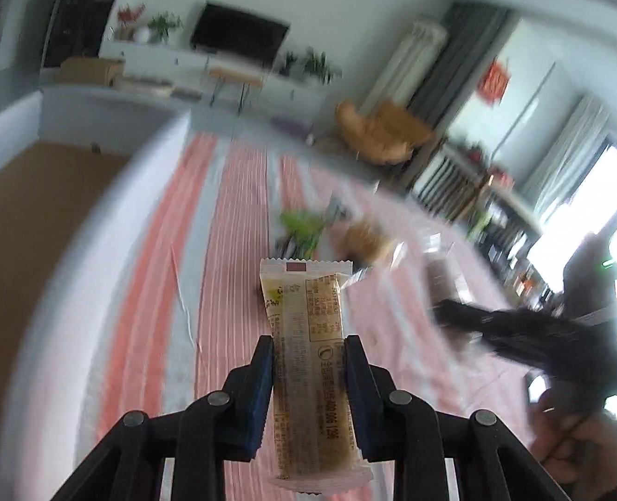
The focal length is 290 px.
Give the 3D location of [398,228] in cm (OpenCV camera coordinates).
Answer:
(21.0, -5.4, 65.1)

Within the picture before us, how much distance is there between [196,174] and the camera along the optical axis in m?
0.43

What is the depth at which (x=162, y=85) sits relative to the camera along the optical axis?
2.02m

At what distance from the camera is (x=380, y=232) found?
45.9 cm

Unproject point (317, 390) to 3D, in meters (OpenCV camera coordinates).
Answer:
(0.004, 0.057, 0.107)

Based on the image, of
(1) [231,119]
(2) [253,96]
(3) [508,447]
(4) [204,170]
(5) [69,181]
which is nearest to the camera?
(3) [508,447]

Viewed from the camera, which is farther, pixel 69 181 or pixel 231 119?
pixel 231 119

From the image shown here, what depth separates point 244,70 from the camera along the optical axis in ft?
7.32

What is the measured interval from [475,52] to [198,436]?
303.3 cm

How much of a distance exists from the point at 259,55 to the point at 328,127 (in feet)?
3.42

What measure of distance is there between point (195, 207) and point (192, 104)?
222.6cm

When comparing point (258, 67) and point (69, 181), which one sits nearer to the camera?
point (69, 181)

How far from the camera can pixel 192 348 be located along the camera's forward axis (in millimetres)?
238

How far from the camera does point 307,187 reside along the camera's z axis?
574 mm

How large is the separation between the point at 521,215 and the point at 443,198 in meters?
0.91

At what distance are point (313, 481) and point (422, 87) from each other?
3094mm

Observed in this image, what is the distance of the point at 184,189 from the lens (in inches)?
15.51

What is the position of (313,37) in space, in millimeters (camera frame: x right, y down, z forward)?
(46, -2121, 2259)

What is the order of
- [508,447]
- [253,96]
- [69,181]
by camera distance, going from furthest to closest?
[253,96]
[69,181]
[508,447]

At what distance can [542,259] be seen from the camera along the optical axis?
2.38m

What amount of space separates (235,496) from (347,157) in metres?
2.56

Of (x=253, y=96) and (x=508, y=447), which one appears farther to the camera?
(x=253, y=96)

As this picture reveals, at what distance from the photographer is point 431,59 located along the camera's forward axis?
7.169 feet
